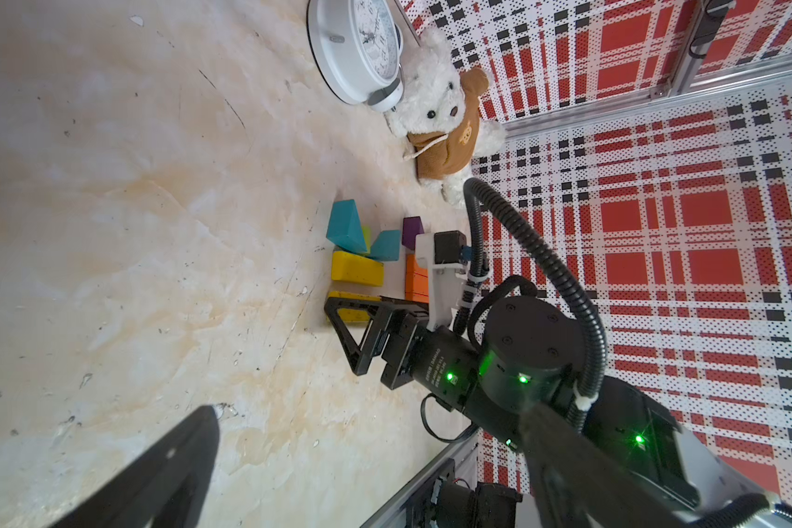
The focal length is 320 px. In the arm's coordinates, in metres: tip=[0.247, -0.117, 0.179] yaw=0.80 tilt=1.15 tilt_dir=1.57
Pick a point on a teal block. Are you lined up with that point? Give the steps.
Teal block: pixel (344, 226)
Where the gripper would land, going straight down: (124, 374)
Offset right in the image ≈ 0.171 m
Offset up in the image ≈ 0.120 m
Image right, in the arm's axes = (cos(yaw), sin(yaw)) = (cos(0.80), sin(0.80)) = (0.697, 0.717)
Image up, in the arm's axes = (-sin(yaw), cos(yaw)) = (-0.717, 0.697)
Move = offset right · image right + offset up · image up = 0.171 · (0.697, 0.717) + 0.120 · (-0.717, 0.697) = (0.033, 0.206) m
New position = tip + move = (0.247, -0.117) + (0.033, 0.206) = (0.280, 0.089) m
Length of the move = √(0.033² + 0.206²) = 0.209 m
Lined up (within 0.02 m)? 0.209 ≥ 0.02, so no
